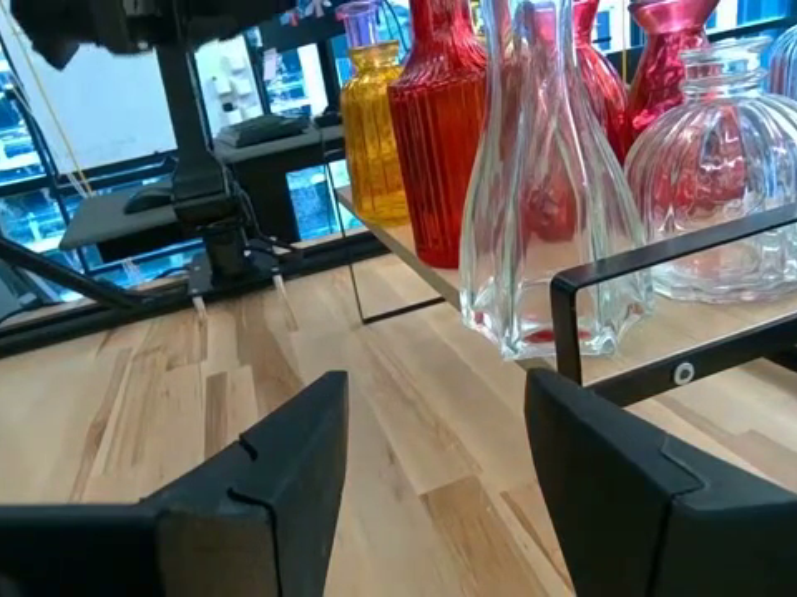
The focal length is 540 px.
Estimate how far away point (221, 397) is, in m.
0.49
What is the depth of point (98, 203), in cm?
134.1
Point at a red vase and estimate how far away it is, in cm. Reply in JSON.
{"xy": [439, 88], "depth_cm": 23.4}
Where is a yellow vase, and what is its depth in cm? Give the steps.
Pixel: (381, 206)
Opposite edges: (367, 44), (378, 223)
Apparent size = √((378 - 367)² + (223 - 44)²) = 179 px
Real size ≈ 11.3 cm
Depth = focal length · real size / apparent size = 540 · 11.3 / 179 = 34.1 cm
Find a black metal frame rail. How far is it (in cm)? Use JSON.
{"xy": [764, 340], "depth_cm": 16.7}
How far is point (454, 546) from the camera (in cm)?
29.3
